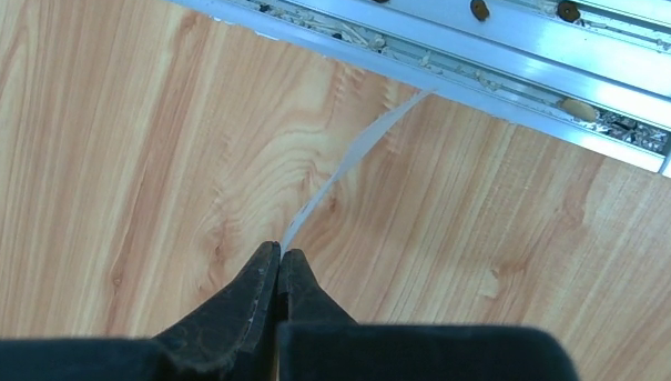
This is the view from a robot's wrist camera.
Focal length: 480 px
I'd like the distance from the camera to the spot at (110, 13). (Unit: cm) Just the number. 23.3
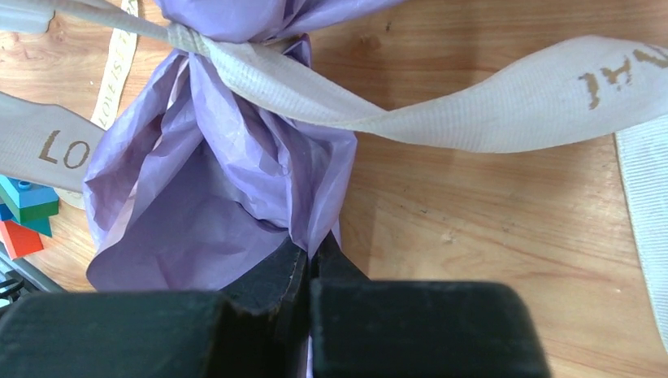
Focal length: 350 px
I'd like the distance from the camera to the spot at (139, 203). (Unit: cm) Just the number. 13.4
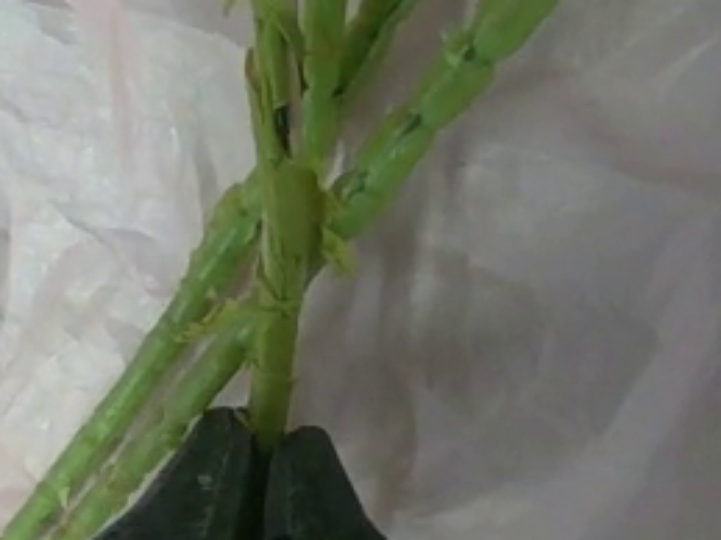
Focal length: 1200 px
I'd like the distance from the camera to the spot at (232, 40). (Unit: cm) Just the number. 14.5
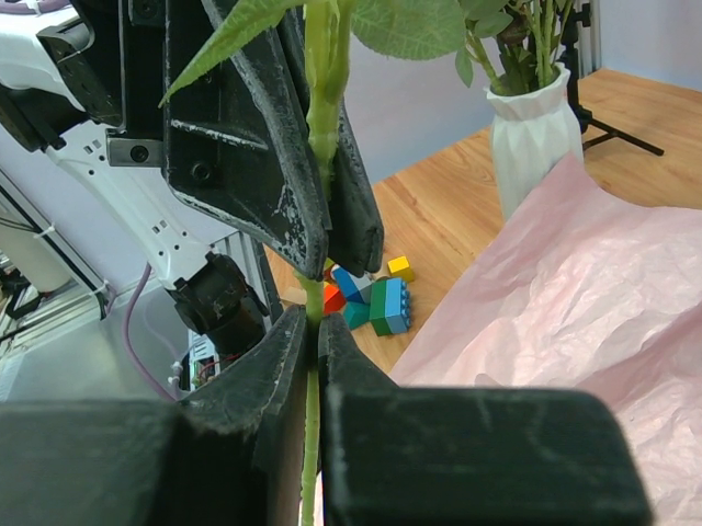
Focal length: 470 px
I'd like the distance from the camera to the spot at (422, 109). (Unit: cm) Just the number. 86.7
